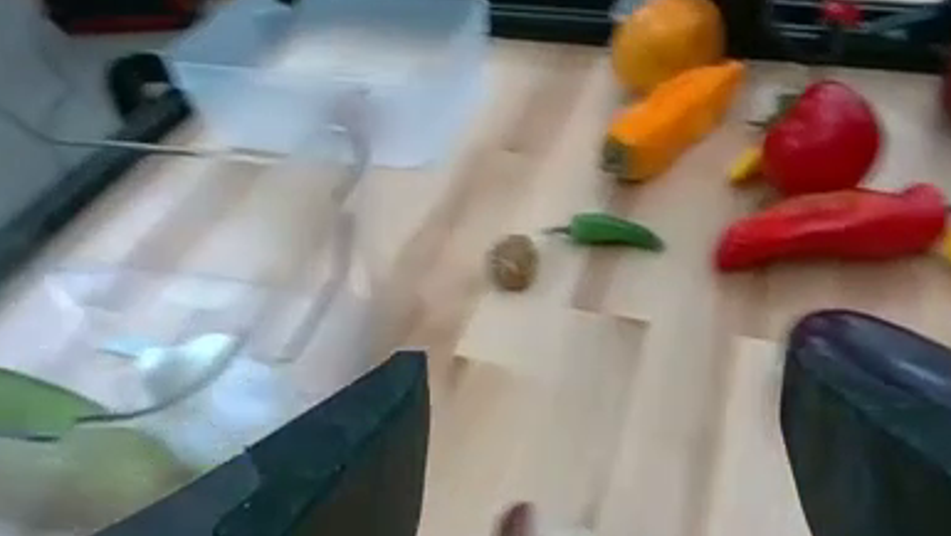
### How much is the width of the small red pepper seen at x=855, y=226 in metres? A rough figure will do. Digits only.
0.03

### The length of the small red pepper seen at x=855, y=226 is what in metres? A rough figure will do. Digits only.
0.12

### Quick one: depth of the small red pepper seen at x=855, y=226 in metres? A rough figure will do. Digits only.
0.40

